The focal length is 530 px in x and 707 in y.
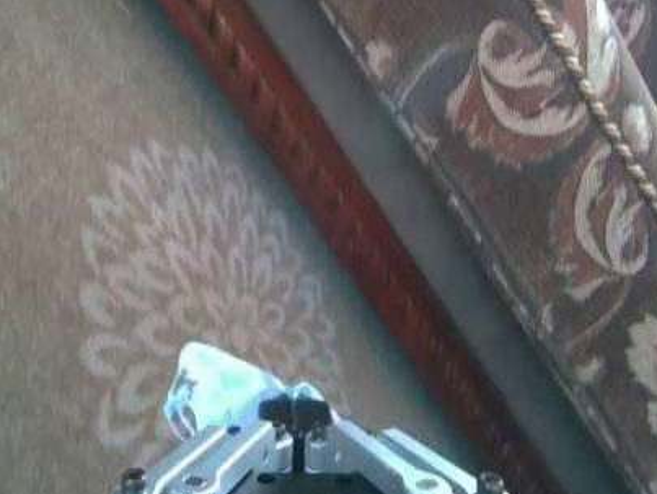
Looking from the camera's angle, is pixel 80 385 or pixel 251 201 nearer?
pixel 80 385

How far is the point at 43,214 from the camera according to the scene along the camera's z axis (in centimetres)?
49.9

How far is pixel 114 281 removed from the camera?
1.768 ft

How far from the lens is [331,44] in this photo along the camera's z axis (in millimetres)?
652

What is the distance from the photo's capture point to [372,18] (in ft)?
1.81

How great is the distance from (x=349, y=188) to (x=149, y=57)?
31.3 centimetres

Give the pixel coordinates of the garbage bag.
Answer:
(207, 387)

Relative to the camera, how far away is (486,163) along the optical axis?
60.2cm

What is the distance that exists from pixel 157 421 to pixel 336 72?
377 millimetres

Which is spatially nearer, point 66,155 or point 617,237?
point 66,155

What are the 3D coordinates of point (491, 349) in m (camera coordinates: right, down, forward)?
(0.236, 0.113, 0.815)

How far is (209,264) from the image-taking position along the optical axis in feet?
2.19

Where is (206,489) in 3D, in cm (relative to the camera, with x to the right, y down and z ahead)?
(-3.0, 4.5, 13.0)

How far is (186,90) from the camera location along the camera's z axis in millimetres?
765

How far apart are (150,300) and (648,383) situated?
23.72 inches

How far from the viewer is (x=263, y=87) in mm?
676

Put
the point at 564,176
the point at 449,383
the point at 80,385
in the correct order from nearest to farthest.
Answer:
the point at 80,385
the point at 564,176
the point at 449,383

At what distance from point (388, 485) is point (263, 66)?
1.881 feet
